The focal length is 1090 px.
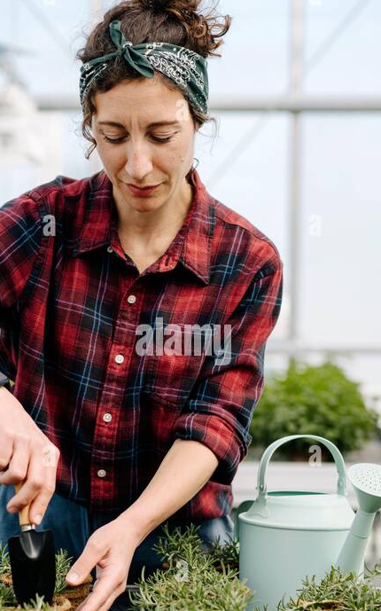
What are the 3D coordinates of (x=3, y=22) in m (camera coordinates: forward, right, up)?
(6.51, -1.10, 1.65)

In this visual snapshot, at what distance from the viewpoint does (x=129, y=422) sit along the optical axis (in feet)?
6.16

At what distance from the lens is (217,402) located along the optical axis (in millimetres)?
1797

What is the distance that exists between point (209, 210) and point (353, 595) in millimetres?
835

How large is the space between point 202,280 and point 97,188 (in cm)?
26

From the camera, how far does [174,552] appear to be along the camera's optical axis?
163 cm

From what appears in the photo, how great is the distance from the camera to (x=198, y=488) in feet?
5.65

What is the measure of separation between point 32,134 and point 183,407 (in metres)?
3.64

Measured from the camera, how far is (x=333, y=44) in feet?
21.4

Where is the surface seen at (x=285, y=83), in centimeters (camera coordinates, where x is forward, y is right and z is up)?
(654, 56, 130)

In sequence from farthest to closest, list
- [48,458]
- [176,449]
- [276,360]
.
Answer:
[276,360] > [176,449] > [48,458]

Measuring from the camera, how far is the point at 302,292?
655cm

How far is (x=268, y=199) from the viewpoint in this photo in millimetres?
6533

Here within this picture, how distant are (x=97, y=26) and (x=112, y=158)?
23 cm

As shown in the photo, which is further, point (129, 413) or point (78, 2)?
point (78, 2)

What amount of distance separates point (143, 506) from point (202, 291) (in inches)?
17.6

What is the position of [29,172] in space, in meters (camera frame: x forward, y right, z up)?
(6.53, -0.96, 0.79)

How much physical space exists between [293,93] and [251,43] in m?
0.40

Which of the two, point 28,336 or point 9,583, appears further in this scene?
point 28,336

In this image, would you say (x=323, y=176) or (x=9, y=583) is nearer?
(x=9, y=583)

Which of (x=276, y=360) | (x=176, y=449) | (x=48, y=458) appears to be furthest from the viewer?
(x=276, y=360)

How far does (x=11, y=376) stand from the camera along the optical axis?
207cm

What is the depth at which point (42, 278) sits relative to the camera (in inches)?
75.2
